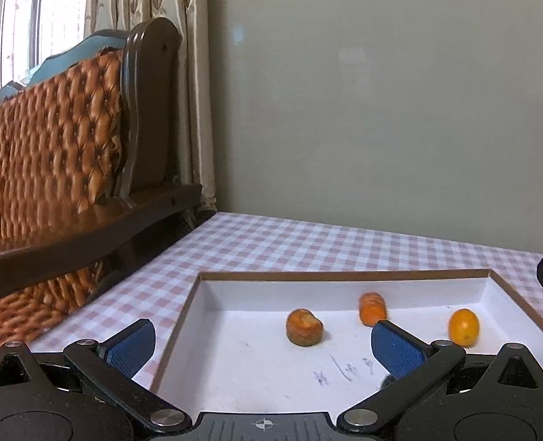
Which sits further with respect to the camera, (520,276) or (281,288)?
(520,276)

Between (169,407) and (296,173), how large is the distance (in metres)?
0.585

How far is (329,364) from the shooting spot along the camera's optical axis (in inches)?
10.05

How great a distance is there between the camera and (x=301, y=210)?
0.645 metres

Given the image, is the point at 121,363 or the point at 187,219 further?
the point at 187,219

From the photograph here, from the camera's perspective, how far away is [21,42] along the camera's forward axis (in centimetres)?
116.0

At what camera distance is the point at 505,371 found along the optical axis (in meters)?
0.070

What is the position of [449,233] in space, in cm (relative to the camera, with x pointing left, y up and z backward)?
(-32.7, -1.9, -54.3)

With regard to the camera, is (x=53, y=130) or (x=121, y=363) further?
(x=53, y=130)

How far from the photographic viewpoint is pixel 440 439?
0.153 ft

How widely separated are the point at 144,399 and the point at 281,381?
20.0 cm

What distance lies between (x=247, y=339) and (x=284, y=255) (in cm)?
18.9

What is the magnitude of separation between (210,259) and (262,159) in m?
0.265

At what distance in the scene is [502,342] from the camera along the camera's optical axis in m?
0.257

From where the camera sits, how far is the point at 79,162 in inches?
20.88

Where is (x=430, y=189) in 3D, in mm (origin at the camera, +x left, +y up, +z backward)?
(-283, 58, -538)

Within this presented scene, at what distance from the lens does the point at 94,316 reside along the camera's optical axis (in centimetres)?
31.6

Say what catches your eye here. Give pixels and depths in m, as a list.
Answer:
- back wall [396, 122]: 0.528 m
